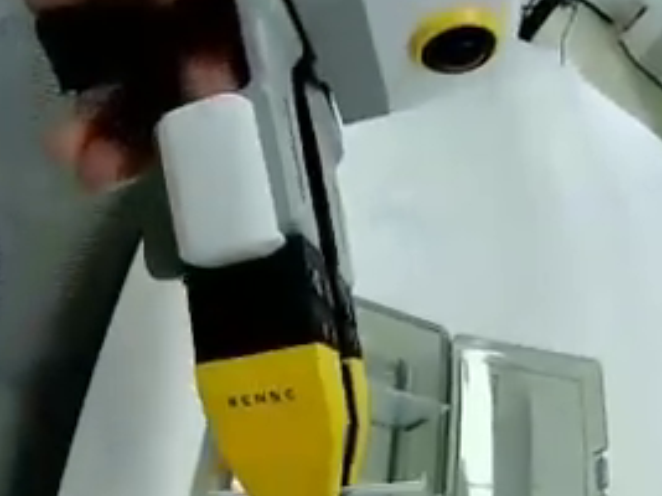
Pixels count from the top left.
Which is farther out, point [427, 172] or the open case at [462, 457]? Answer: point [427, 172]
How far is the table at [635, 207] from the open case at [462, 457] (m)? Answer: 0.547m
Estimate depth: point [169, 120]. Measure in m. Answer: 0.097m
Tell me the distance from the viewpoint to the table at [635, 207]. Measure in m. Answer: 0.656m
How far does point [621, 43] lie from the point of view of this shot (m)? Answer: 3.914m
Given point [516, 274] and point [335, 35], return the one farther from the camera. Answer: point [516, 274]
distance from point [335, 35] to point [621, 43] (m)? Answer: 4.942m
For this image, determine the depth of point [551, 261]. Measure in m. Answer: 0.489m
